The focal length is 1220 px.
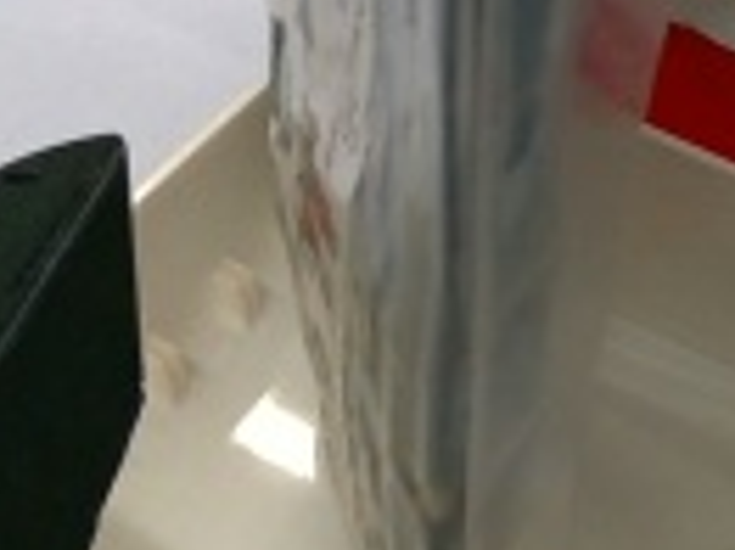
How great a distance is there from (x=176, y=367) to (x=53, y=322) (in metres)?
0.193

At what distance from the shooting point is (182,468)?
265 millimetres

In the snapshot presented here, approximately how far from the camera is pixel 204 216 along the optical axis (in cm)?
26.3

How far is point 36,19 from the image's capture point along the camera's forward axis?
0.363 meters

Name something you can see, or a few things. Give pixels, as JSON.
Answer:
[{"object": "bag", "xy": [541, 19]}]

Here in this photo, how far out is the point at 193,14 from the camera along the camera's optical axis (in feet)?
1.185

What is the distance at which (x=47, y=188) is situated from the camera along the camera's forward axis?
0.090 m

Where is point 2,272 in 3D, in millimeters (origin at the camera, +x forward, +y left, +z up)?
(78, 23, 0)

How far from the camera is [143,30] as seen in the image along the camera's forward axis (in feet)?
1.172

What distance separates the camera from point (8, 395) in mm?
73

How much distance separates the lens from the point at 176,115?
33.6cm

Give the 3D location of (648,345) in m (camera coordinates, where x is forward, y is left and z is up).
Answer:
(0.276, -0.063, -0.015)
